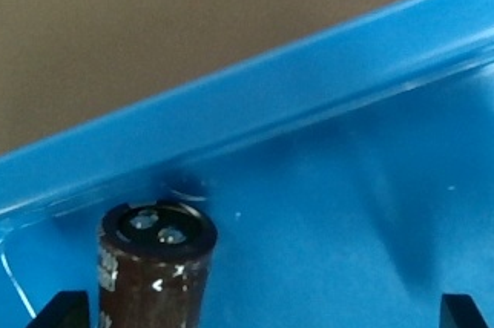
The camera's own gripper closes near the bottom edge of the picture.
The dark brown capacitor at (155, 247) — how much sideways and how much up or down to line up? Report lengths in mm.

left by 25 millimetres and up by 29 millimetres

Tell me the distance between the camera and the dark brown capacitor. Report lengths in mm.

142 millimetres

